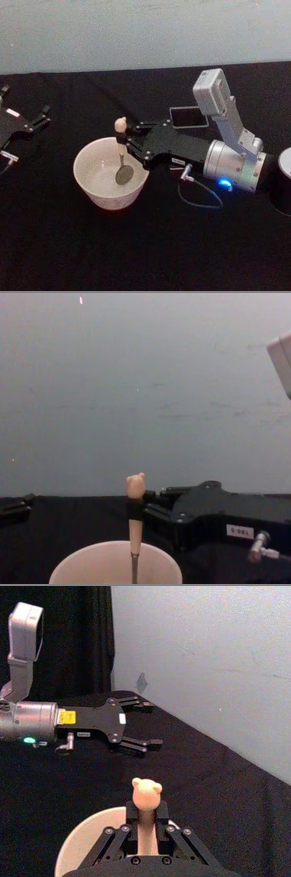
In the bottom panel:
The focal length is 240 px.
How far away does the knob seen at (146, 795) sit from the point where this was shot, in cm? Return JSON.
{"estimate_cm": 14.3}
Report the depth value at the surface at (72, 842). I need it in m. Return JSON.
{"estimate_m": 0.241}
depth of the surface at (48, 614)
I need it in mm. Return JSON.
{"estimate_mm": 794}
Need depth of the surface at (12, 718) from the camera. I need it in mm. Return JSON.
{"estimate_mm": 298}
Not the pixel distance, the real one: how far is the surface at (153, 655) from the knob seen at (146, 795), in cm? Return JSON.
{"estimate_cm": 63.6}
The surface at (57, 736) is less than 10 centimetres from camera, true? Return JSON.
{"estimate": false}
